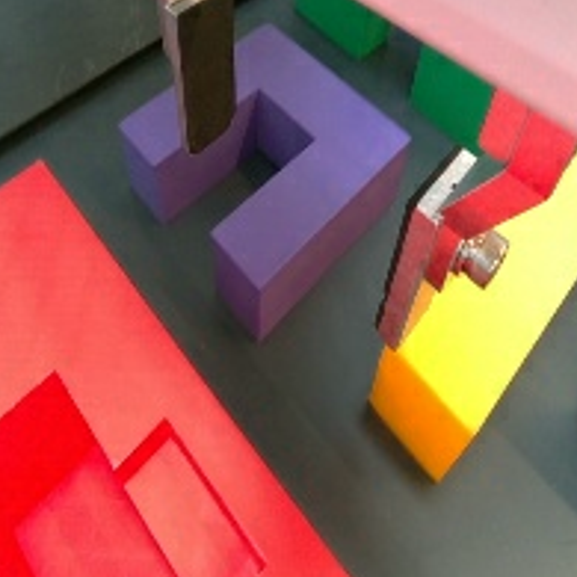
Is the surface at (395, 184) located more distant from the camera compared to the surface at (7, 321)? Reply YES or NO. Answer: YES.
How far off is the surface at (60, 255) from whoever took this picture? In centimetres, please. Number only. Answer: 15.0
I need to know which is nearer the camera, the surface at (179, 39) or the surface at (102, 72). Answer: surface at (179, 39)
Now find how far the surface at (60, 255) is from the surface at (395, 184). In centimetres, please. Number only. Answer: 15.9
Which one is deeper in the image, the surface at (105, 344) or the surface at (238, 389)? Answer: surface at (238, 389)
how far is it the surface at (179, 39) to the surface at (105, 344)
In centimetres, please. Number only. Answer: 7.8
